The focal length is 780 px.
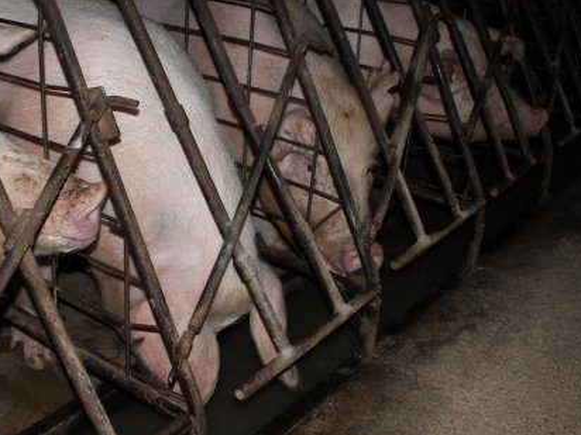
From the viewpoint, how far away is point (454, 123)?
12.3 feet

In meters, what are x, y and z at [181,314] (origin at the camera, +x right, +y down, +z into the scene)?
(-0.38, 0.34, 2.70)

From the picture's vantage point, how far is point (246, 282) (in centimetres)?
257

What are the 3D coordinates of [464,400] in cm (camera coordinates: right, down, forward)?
(70, 74, 317)

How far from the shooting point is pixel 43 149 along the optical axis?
2964 mm

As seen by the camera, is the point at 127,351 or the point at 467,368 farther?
the point at 467,368

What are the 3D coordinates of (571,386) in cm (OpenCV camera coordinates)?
(117, 70, 331)

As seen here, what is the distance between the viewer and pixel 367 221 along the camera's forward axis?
326 cm

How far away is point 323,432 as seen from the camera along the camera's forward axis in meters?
2.92

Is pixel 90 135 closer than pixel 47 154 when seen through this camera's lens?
Yes

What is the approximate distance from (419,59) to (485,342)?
1.30 m

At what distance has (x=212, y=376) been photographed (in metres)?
2.68

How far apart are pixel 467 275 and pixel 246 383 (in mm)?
1891

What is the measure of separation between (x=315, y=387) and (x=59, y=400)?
1.14m

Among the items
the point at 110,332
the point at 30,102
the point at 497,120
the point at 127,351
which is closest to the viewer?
the point at 127,351

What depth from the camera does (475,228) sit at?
4.12 meters

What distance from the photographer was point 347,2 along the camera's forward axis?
16.9 feet

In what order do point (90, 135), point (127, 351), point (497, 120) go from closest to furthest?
point (90, 135) < point (127, 351) < point (497, 120)

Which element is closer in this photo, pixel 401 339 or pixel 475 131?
pixel 401 339

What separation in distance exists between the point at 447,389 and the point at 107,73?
186 centimetres

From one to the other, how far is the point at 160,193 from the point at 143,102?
39 centimetres

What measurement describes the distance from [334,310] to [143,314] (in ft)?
2.45

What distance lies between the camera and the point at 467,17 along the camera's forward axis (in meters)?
6.57
